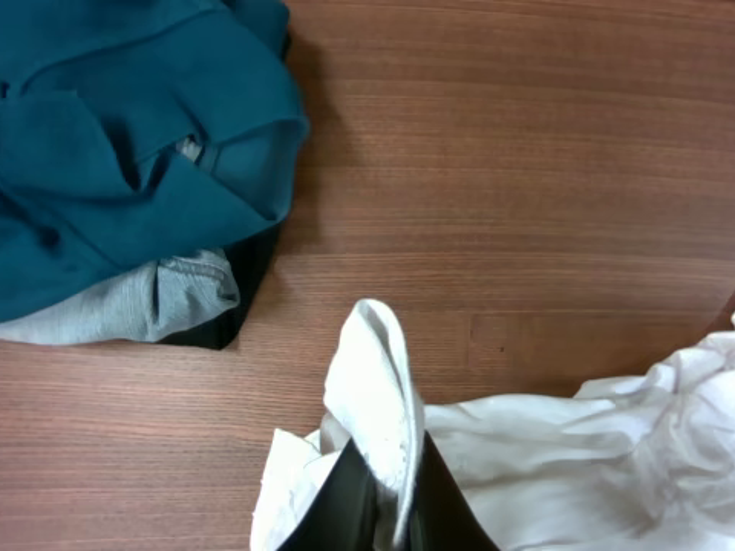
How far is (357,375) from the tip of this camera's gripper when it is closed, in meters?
0.02

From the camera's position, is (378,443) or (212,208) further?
(212,208)

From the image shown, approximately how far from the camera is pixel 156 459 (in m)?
0.34

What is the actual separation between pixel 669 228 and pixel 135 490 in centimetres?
43.2

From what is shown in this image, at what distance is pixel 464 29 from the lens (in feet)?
1.31

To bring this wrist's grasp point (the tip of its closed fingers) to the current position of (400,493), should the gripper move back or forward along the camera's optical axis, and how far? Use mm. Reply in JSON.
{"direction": "back", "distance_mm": 21}

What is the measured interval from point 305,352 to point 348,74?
218mm

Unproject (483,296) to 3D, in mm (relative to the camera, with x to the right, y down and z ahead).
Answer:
(86, 15, 362)

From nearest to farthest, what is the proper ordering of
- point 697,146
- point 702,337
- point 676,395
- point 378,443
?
1. point 378,443
2. point 676,395
3. point 702,337
4. point 697,146

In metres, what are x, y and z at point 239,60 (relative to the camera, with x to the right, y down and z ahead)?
(-0.074, -0.125, 0.293)

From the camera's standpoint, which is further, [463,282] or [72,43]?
[463,282]

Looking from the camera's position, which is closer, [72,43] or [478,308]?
[72,43]

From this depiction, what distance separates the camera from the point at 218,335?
1.104 feet

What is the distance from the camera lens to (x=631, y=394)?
1.106 feet

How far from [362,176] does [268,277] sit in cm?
10.3

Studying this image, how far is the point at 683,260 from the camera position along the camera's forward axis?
0.37 metres

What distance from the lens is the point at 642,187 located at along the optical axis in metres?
0.38

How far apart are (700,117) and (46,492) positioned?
1.835 feet

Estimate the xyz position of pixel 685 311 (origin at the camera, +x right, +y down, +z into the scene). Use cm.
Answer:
(24.2, 2.7, 36.2)

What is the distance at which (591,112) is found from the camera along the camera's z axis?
38.8 cm

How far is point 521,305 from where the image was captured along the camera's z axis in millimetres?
361

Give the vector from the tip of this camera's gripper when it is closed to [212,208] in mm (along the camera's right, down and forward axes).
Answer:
(-92, -71, 190)

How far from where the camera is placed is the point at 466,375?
1.157ft

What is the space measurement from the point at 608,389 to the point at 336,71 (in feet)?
1.03

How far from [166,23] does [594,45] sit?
1.068 ft

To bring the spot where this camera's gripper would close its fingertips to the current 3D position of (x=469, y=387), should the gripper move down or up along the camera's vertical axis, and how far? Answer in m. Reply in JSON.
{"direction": "down", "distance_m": 0.047}

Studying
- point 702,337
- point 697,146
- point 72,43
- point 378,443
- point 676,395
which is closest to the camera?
point 378,443
